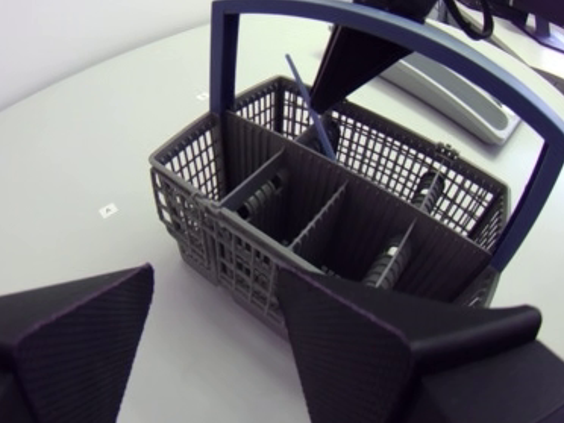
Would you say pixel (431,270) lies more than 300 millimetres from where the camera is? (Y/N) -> N
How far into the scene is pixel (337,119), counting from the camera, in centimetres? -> 28 centimetres
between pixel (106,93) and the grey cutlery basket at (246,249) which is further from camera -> Pixel (106,93)
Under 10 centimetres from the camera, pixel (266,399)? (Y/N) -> N
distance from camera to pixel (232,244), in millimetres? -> 213 millimetres
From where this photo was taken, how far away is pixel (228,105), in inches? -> 10 inches
